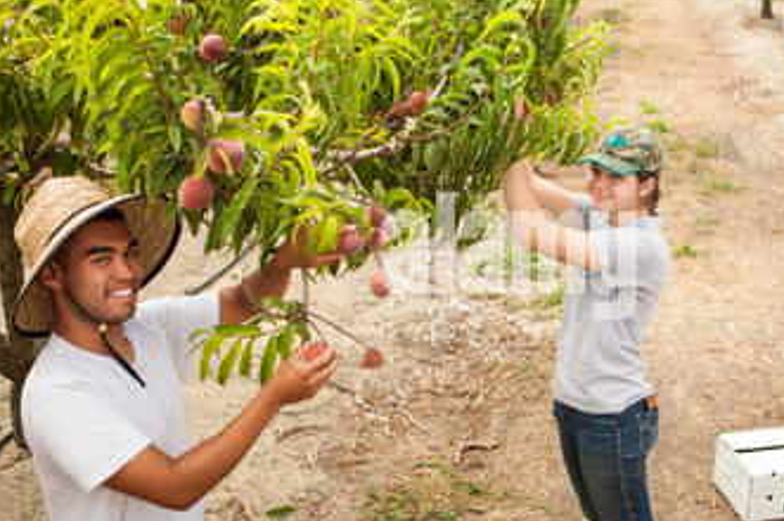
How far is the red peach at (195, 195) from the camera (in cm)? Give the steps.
Edges: (194, 175), (194, 212)
Real size ≈ 7.6 cm
Size in the image = 212 − 175 = 37 px
Focal length ≈ 810 px
Depth = focal length × real size / size in the image = 810 × 7.6 / 37 = 166.4 cm
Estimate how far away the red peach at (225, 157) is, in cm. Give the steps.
Edges: (207, 157), (245, 157)
Real size ≈ 7.9 cm
Size in the image = 245 − 207 = 38 px
Depth = focal length × real size / size in the image = 810 × 7.9 / 38 = 168.4 cm
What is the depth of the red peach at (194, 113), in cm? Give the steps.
Edges: (194, 99), (194, 131)
Real size ≈ 6.4 cm
Size in the image = 131 − 99 = 32 px
Depth = focal length × real size / size in the image = 810 × 6.4 / 32 = 162.0 cm
